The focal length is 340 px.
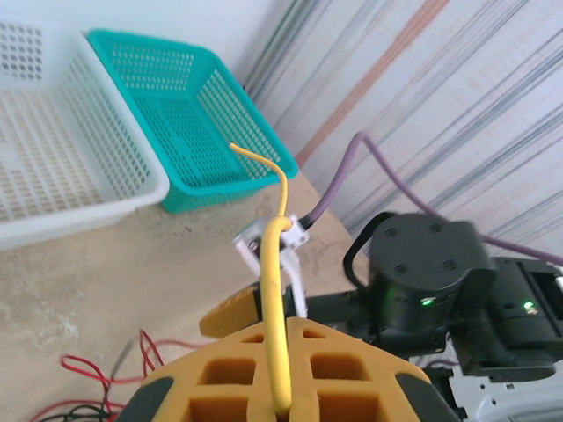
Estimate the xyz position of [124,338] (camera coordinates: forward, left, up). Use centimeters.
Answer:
(40.7, 18.4, -15.6)

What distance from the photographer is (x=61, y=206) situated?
0.453 metres

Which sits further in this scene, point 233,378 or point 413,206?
point 413,206

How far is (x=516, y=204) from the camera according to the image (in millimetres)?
633

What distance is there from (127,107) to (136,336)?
31.0cm

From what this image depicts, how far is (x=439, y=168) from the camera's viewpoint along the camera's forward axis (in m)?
0.703

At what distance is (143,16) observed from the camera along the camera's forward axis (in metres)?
0.661

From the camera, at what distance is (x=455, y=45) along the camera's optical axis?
2.087 ft

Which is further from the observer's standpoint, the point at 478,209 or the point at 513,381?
the point at 478,209

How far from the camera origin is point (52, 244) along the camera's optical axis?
16.70 inches

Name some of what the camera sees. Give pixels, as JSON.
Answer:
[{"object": "yellow cable", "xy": [274, 290]}]

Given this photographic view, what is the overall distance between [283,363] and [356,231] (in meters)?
0.821

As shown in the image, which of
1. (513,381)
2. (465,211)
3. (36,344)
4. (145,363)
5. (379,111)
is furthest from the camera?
(379,111)

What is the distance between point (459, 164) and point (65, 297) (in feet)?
2.293

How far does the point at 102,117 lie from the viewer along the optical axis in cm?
49.9

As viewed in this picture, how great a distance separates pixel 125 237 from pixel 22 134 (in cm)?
20.7

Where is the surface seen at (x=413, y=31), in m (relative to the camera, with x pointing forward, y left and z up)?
(0.674, -0.270, 0.352)

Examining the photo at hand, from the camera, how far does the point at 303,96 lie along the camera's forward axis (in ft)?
2.837
